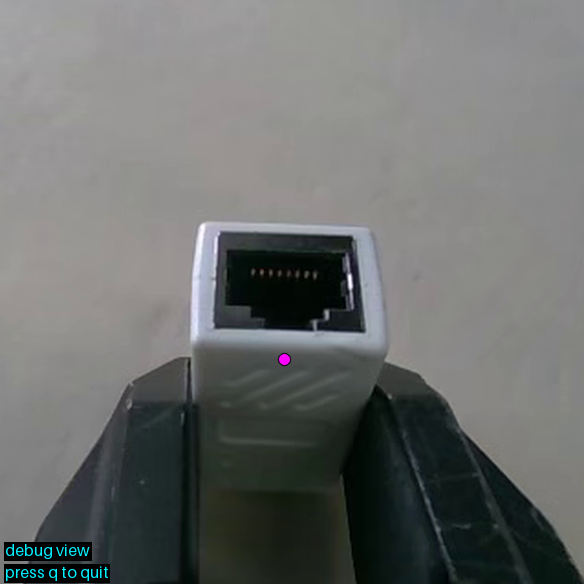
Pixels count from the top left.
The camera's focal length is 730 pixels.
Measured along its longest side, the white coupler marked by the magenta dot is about 3cm.
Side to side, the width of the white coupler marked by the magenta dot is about 2cm.
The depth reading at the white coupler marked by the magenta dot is 8cm.
